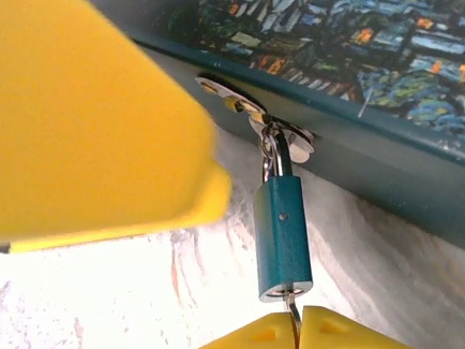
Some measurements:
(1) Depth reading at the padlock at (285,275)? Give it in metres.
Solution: 0.085 m.
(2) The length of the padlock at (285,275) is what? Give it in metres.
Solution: 0.039 m.
